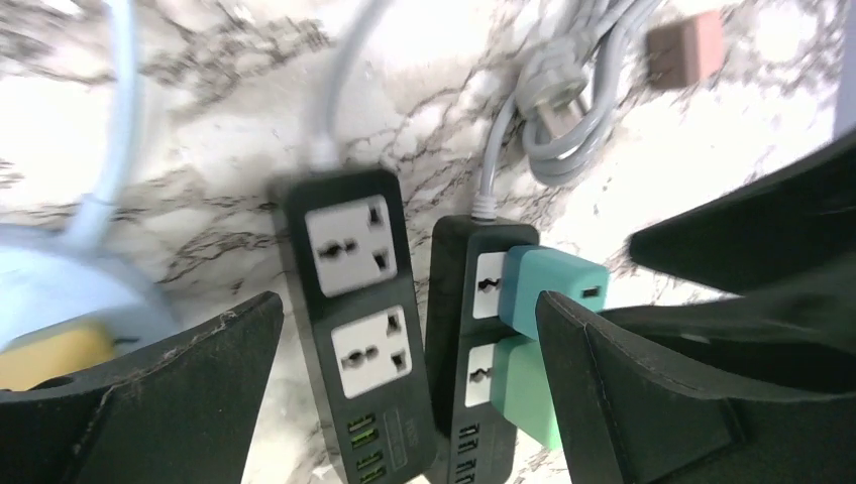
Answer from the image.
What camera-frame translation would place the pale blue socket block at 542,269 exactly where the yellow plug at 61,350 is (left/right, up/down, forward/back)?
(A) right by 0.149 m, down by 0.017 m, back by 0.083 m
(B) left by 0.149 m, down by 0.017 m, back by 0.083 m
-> B
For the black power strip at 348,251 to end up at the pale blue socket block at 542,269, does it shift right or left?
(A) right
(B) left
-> A
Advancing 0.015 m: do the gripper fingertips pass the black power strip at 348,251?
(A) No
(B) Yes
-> A
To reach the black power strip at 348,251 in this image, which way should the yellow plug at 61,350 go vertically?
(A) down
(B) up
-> B
